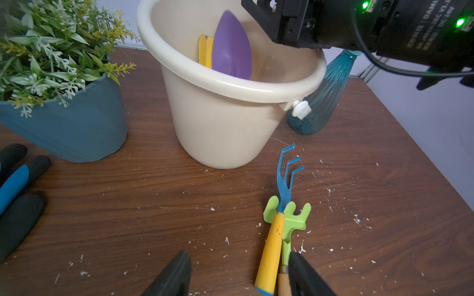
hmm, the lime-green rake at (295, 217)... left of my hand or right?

Right

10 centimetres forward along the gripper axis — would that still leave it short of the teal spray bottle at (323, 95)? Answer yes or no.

Yes

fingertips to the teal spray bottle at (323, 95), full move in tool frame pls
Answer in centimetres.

18 centimetres to the right, 4 centimetres up, 30 centimetres forward

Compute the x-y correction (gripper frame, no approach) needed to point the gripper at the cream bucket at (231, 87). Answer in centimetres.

1 centimetre to the left, 8 centimetres up

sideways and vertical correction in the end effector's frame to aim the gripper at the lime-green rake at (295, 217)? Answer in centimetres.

10 centimetres to the right, 12 centimetres down

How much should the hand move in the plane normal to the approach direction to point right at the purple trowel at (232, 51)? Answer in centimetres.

1 centimetre to the left, 11 centimetres up

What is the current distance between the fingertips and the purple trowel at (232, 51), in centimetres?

27 centimetres

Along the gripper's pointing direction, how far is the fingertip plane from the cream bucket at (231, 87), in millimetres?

91 millimetres

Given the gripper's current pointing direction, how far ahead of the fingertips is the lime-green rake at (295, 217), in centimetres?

14 centimetres

